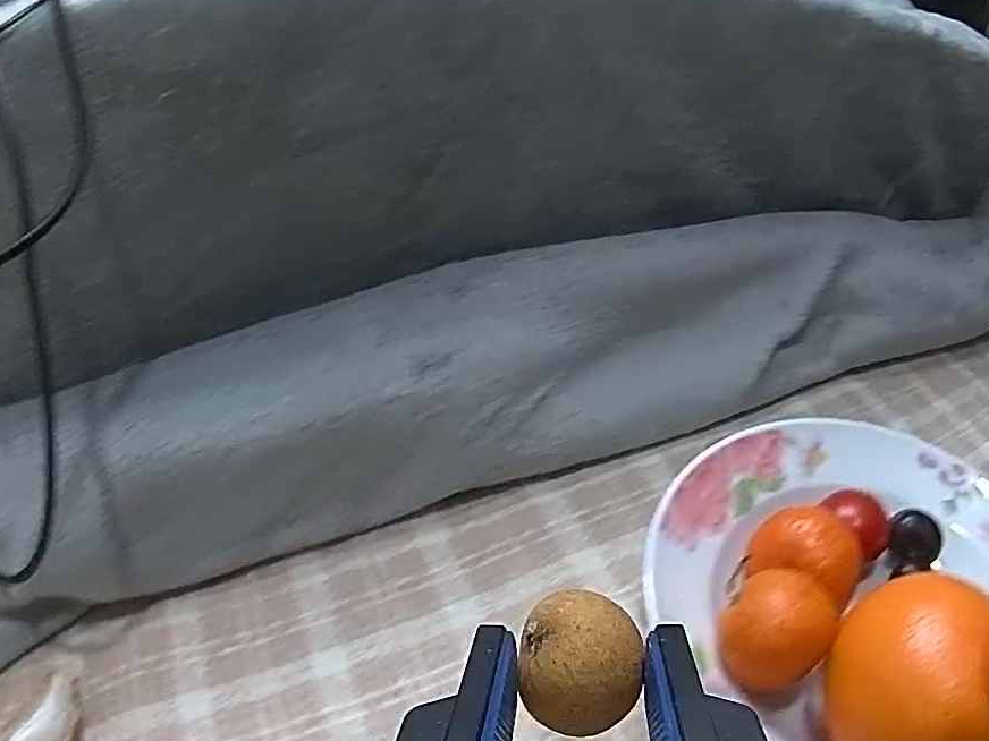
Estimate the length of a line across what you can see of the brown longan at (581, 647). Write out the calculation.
Real size ≈ 2.8 cm
Endpoints: (578, 738), (583, 588)
Apparent size = √((583 − 578)² + (738 − 588)²) = 150 px
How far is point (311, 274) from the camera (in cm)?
23.5
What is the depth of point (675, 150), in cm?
28.3
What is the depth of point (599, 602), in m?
0.13
